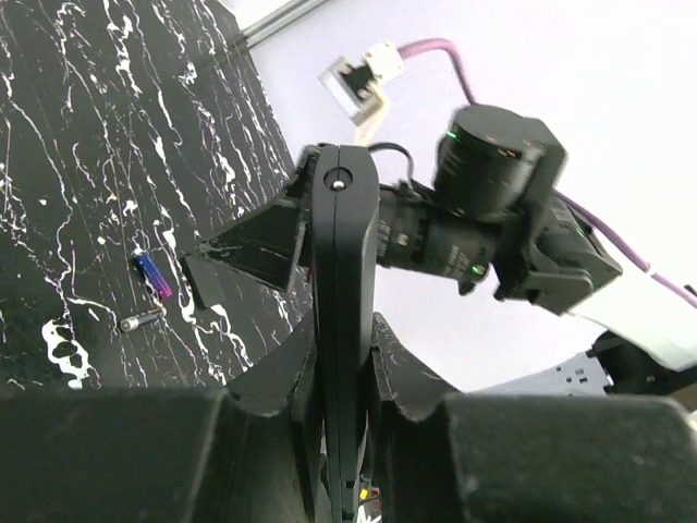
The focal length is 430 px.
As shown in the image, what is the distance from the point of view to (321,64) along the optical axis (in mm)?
856

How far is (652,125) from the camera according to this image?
0.71m

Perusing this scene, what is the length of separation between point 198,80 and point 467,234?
1.587ft

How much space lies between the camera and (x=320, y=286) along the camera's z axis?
0.266 ft

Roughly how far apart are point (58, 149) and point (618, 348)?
22.35 inches

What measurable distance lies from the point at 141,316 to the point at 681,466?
0.36 meters

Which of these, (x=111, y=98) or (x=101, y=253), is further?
(x=111, y=98)

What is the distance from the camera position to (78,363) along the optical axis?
0.939ft

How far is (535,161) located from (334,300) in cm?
21.3

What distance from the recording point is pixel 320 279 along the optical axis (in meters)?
0.08

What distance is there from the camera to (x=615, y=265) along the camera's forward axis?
304 mm

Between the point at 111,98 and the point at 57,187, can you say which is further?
the point at 111,98

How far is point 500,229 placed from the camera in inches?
11.27

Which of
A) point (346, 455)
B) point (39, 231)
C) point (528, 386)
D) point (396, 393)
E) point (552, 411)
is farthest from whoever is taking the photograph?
point (528, 386)

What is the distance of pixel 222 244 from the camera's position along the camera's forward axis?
11.87 inches

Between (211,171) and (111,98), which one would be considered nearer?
(111,98)

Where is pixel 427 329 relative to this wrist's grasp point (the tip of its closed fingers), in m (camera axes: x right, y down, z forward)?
(0.158, 0.110, 0.707)

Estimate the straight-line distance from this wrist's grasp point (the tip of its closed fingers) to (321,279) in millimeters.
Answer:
71

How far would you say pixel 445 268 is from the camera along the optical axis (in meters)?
0.30

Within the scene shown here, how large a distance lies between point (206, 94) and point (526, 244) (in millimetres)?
502

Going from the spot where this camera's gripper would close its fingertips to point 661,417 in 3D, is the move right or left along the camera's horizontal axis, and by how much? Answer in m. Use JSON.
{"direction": "right", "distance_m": 0.027}

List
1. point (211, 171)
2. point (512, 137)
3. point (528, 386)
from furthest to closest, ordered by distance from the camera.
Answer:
point (211, 171) → point (528, 386) → point (512, 137)

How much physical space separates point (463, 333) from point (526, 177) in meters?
0.62

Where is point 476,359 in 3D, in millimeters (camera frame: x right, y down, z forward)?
(249, 185, 836)

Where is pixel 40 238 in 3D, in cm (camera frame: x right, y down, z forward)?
(-21.6, -1.9, 29.3)

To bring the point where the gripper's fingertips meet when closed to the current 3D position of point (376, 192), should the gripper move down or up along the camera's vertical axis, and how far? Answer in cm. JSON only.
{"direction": "up", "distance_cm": 3.3}

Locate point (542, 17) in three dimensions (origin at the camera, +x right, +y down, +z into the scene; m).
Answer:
(0.339, -0.435, 0.738)
